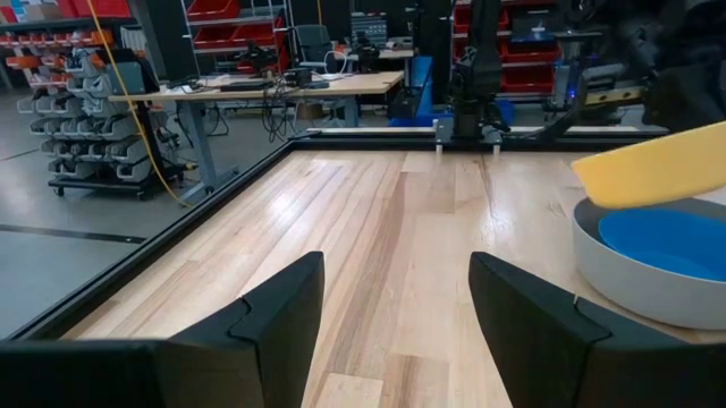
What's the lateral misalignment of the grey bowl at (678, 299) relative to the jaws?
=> Right: 0.223 m
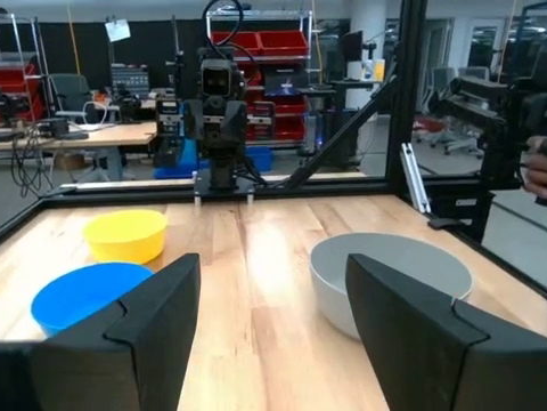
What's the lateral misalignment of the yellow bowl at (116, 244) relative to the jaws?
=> Left: 0.182 m
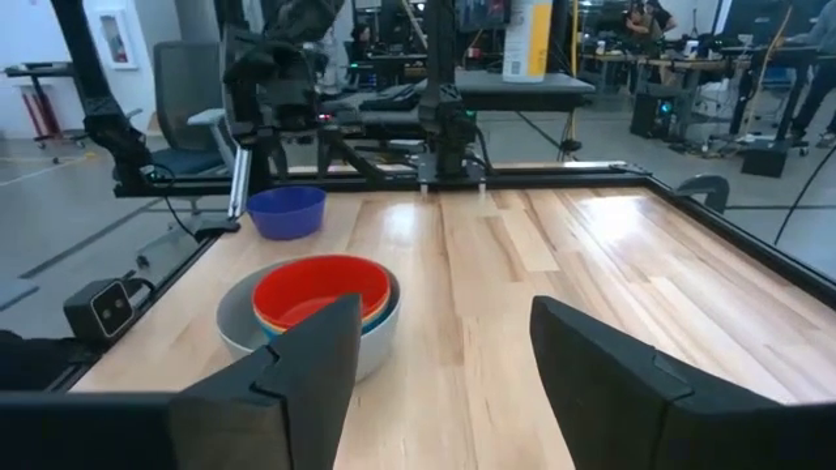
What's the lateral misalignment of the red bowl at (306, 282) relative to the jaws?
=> Left: 0.117 m
